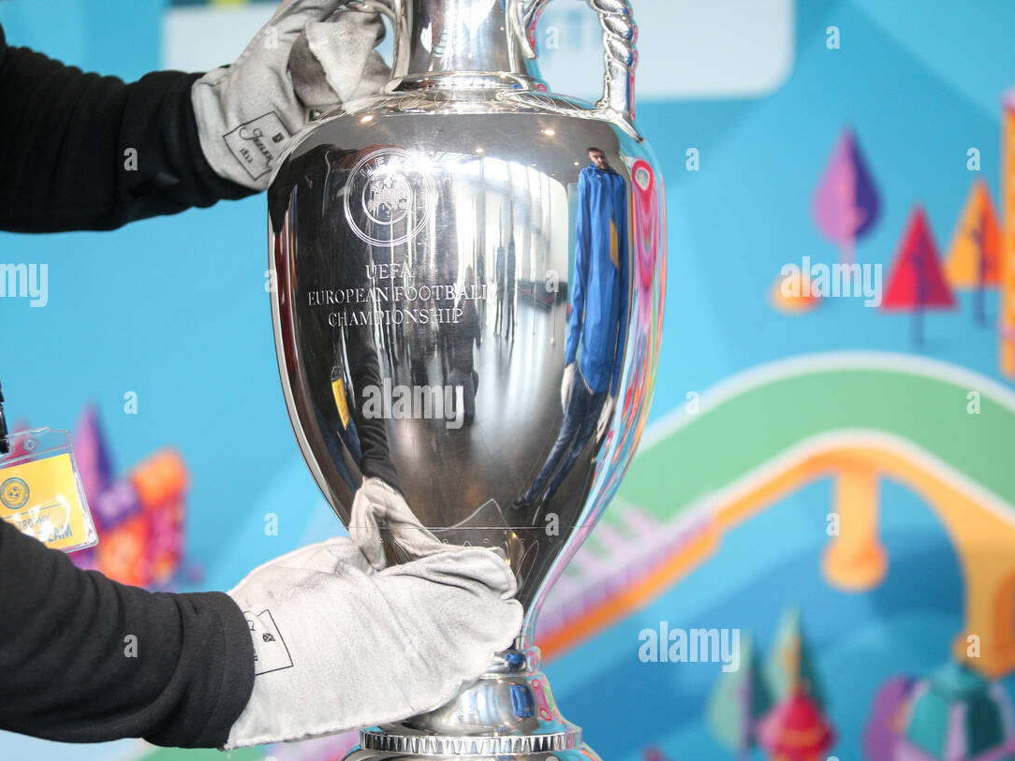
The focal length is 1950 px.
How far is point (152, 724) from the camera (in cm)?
106.7
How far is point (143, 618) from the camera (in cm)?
107.1
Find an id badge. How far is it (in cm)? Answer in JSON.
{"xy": [28, 486], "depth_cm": 132.8}
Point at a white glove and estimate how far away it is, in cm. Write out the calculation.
Position in the image: (365, 638)
Edge pixels: (256, 667), (511, 594)
Size in pixels = √((511 − 256)² + (667 − 594)²) = 265 px
True size ≈ 15.2 cm
Distance = focal length × true size / size in pixels = 1950 × 15.2 / 265 = 111.8 cm
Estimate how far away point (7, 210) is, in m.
1.48
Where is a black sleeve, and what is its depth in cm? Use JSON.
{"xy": [65, 144], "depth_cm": 144.9}
